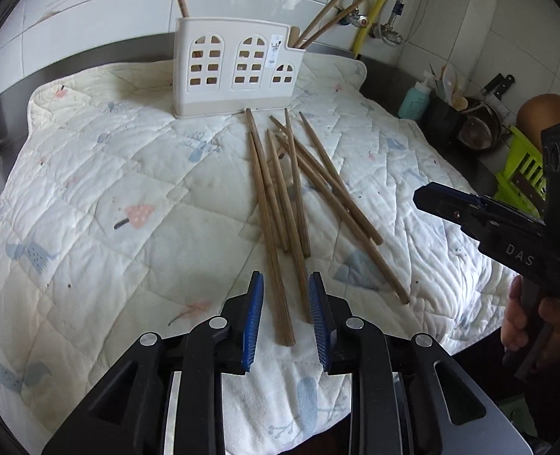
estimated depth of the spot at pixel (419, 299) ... 16.4 cm
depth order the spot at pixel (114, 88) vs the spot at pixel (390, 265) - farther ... the spot at pixel (114, 88)
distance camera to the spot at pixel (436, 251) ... 20.4 cm
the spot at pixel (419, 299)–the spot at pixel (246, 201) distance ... 17.2 cm
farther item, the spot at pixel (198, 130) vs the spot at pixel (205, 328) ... the spot at pixel (198, 130)
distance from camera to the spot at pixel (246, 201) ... 19.7 cm
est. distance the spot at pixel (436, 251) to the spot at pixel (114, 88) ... 54.1 cm
